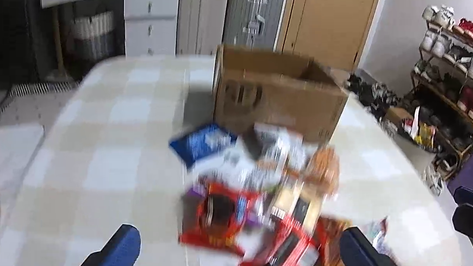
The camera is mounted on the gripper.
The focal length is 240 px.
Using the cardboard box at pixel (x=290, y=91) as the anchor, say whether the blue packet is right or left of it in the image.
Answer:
Left.
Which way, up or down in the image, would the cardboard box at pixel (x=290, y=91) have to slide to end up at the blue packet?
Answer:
Down.
